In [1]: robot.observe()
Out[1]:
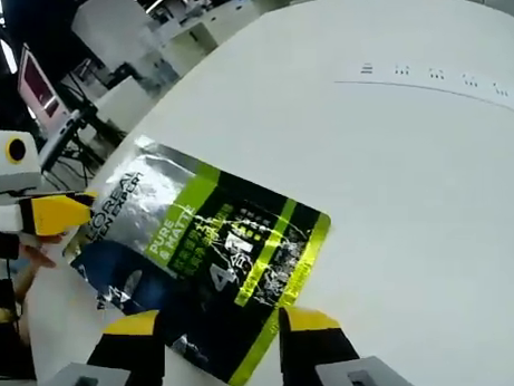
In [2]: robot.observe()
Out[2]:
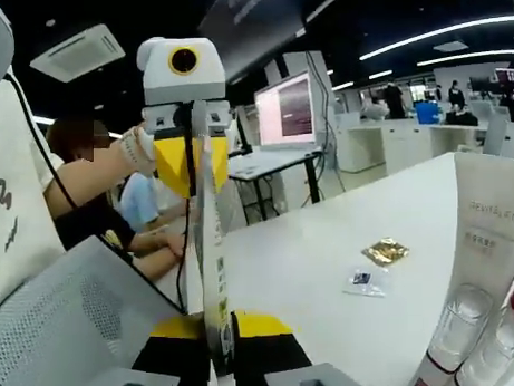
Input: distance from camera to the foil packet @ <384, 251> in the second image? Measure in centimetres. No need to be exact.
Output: 34 cm
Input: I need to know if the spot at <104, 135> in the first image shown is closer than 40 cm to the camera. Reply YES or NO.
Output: NO
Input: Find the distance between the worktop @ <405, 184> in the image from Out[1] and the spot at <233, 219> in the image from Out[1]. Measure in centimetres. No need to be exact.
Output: 12 cm
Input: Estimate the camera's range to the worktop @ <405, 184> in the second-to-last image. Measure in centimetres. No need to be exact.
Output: 13 cm
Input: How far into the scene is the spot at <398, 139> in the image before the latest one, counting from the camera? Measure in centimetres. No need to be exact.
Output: 15 cm
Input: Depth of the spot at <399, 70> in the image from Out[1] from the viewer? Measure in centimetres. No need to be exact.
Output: 20 cm
